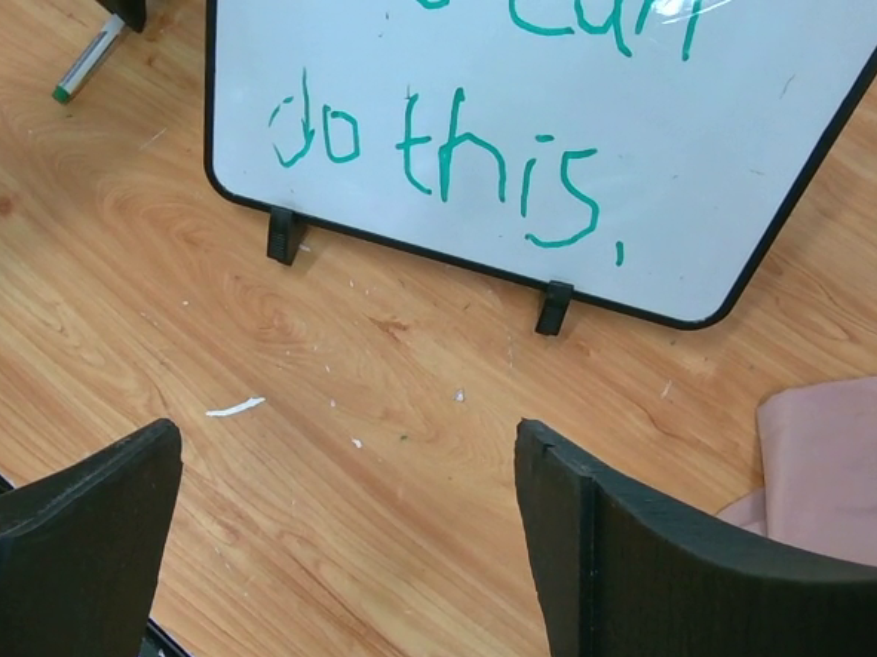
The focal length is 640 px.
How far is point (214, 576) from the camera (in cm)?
33.1
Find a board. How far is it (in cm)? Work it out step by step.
Pixel: (576, 141)
Opposite edges: (205, 164), (818, 164)
Span in pixels = 818 - 205 = 613 px
Actual span ≈ 30.6 cm
Distance from the camera = focal length × actual span / span in pixels = 640 × 30.6 / 613 = 31.9 cm
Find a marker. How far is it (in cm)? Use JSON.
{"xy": [66, 89], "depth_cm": 42.4}
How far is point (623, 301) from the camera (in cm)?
34.3
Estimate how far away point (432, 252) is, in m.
0.357
